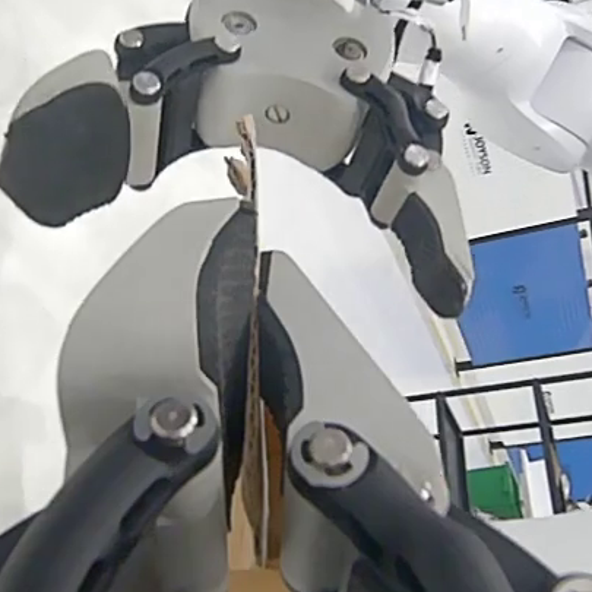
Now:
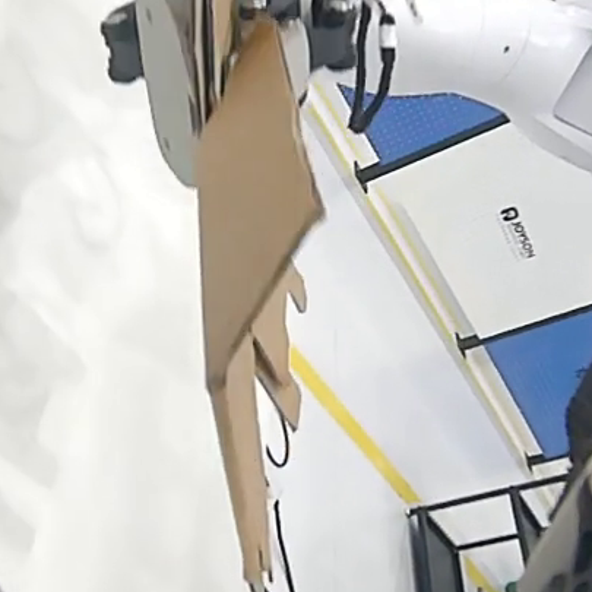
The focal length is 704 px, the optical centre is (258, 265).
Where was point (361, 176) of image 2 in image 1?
hidden
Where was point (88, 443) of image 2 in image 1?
[42, 366]
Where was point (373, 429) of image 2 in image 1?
hidden
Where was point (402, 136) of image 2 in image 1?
hidden
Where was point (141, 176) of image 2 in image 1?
hidden
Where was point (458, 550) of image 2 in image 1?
hidden
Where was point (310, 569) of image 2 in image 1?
hidden
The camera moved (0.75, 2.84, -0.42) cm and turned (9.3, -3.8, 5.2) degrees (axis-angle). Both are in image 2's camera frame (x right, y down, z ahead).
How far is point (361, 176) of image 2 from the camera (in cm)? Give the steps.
Same point in image 1: hidden, so can't triangulate
Depth ≈ 370.9 cm
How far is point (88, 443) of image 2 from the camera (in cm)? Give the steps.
Same point in image 1: (42, 366)
Lens distortion: small
Without the rotation = (42, 366) rotated by (-9.3, 3.8, -5.2) degrees = (100, 501)
Disparity in y = 501 - 443 = 58 px
Pixels from centre = 501 - 265 = 236 px
Depth = (focal length · move down - pixels from centre · move ahead) / disparity = (704 · 2.84 - 236 · (-0.42)) / 58 = (1999.36 - (-99.12)) / 58 = 2098.48 / 58 = 36.2 cm
